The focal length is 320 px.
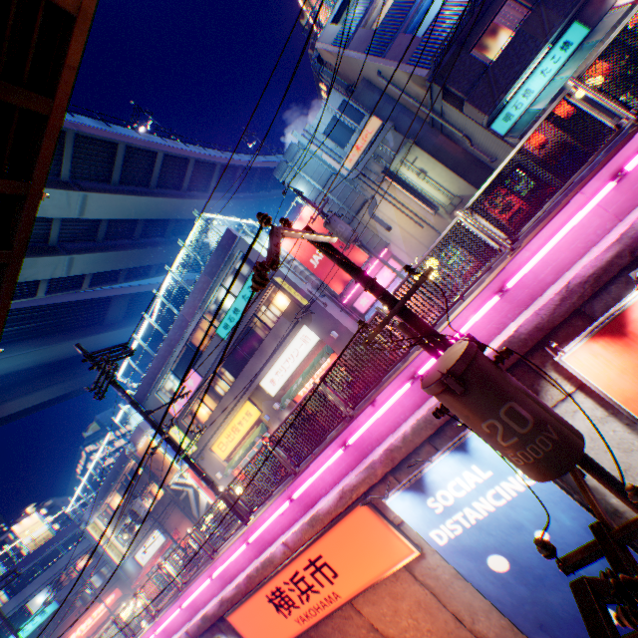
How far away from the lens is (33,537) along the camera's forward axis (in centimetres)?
4231

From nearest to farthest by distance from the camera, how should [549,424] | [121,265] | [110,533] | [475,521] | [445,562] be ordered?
[549,424]
[475,521]
[445,562]
[121,265]
[110,533]

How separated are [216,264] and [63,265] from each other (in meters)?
13.8

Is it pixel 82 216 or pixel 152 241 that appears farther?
pixel 152 241

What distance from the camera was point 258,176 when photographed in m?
38.9

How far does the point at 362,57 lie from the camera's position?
17.0 metres

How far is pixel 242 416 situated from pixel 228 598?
13.3 metres

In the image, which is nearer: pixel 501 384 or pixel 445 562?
pixel 501 384

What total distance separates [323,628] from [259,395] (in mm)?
14047

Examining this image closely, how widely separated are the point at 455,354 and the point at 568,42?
1667 cm

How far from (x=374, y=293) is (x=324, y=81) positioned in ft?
82.4

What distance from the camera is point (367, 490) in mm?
7273

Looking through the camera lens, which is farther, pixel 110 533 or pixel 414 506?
pixel 110 533

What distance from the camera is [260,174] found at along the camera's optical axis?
39.6 metres

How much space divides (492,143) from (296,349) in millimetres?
14718

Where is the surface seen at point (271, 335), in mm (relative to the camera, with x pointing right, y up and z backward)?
(-2980, -1035, -20078)

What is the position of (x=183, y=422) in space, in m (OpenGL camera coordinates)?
(-10.27, -7.85, -24.27)

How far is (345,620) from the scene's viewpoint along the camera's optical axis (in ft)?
27.1

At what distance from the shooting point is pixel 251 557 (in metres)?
9.48

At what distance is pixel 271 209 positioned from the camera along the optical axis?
43781 mm

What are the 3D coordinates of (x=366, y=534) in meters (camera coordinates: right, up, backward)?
(1.09, -4.99, -7.38)

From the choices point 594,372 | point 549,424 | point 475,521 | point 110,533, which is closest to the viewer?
point 549,424

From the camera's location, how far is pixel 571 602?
5555 millimetres
